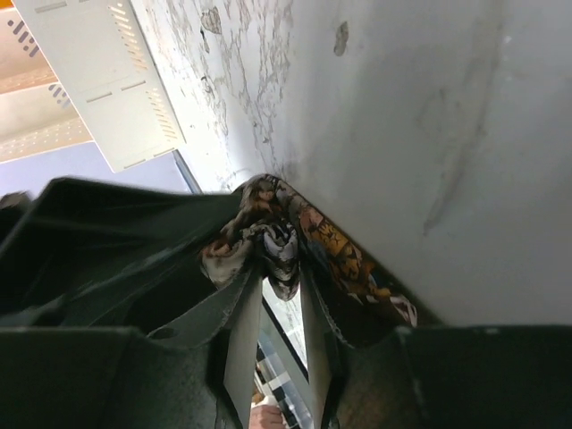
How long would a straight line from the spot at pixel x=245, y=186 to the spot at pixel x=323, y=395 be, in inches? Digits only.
3.7
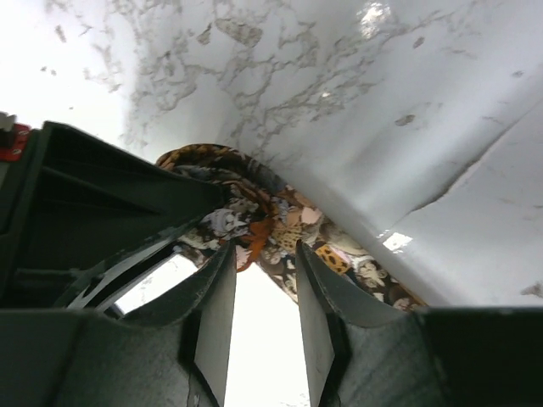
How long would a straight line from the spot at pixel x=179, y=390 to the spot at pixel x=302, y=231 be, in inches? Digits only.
4.2
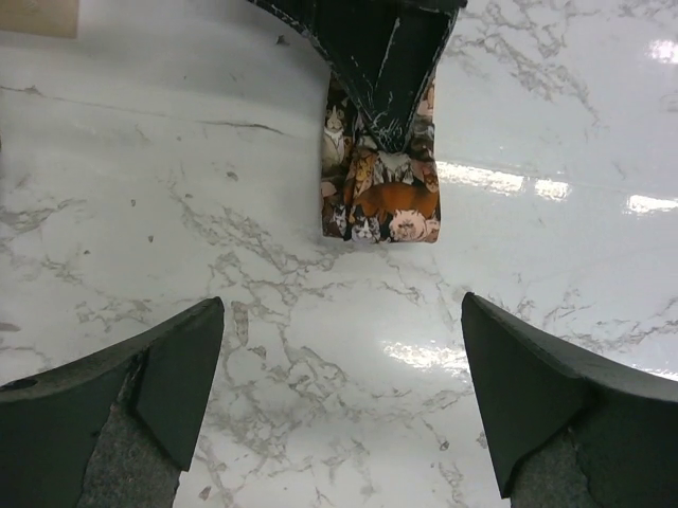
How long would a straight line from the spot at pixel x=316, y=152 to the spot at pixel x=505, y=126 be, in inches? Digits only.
4.6
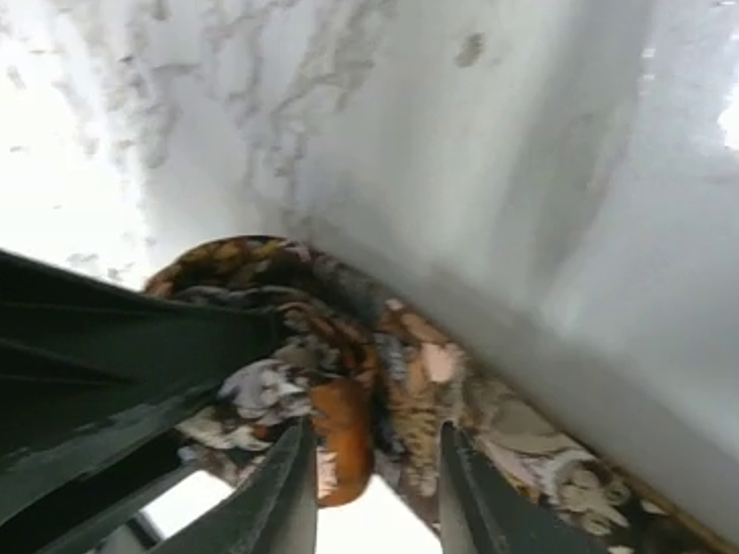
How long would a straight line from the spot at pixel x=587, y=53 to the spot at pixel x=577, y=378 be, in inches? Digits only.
2.3
